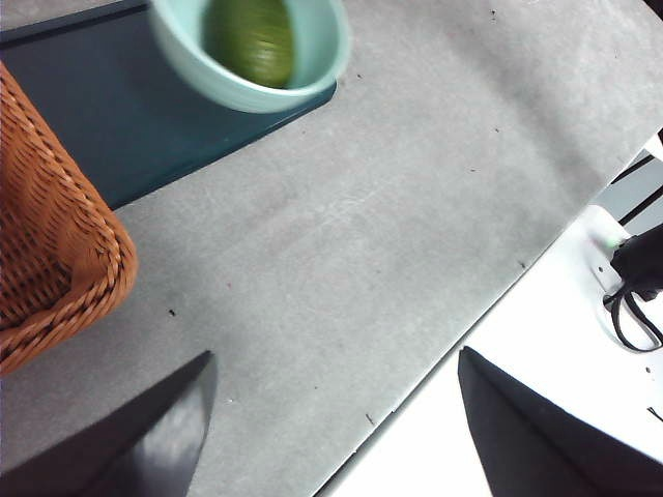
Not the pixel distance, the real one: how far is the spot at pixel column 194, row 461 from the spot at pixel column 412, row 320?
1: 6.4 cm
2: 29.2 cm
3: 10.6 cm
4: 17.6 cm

2

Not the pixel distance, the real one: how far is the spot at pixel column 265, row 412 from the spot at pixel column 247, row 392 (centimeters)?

1.8 cm

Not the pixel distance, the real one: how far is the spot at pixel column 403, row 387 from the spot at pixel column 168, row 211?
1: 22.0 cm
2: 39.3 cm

1

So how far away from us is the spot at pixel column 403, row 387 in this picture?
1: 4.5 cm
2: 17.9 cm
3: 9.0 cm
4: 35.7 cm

4

